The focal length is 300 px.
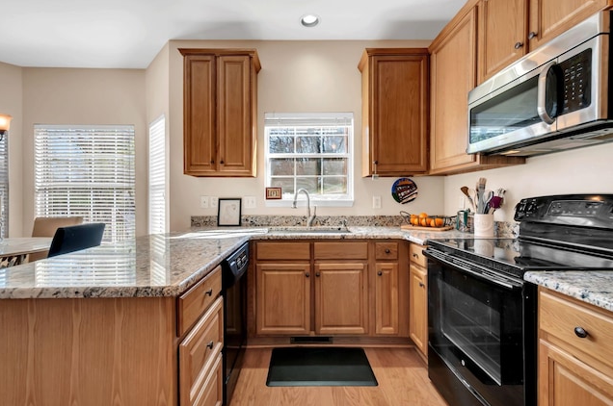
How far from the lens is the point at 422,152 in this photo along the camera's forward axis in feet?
8.35

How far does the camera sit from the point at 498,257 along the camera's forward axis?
1292mm

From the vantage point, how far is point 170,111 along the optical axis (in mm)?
2947

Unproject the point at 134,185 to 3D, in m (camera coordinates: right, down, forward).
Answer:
(-1.94, -0.20, 3.40)

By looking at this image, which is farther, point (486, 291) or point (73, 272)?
point (486, 291)

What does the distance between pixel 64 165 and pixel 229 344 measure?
3.19 m

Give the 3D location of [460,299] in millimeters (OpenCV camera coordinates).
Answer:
(778, 490, 1522)

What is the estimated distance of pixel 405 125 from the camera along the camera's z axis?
255 cm

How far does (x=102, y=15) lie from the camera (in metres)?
2.59

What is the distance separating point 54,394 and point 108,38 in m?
3.12

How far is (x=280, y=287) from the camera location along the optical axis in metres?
2.29

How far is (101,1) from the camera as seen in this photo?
7.93 feet

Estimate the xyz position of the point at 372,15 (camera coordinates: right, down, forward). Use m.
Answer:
(0.57, -1.61, 2.59)

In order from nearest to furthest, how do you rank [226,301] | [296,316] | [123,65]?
[226,301] < [296,316] < [123,65]

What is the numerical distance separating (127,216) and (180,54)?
73.7 inches

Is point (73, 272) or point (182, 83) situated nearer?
point (73, 272)

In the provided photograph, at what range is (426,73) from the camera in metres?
2.53

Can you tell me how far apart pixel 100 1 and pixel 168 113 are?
0.96 metres

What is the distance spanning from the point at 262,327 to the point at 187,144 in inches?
64.3

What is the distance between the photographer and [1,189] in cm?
331

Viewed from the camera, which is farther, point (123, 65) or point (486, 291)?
point (123, 65)

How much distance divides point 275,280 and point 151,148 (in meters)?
2.14

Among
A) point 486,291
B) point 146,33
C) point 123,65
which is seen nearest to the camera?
point 486,291
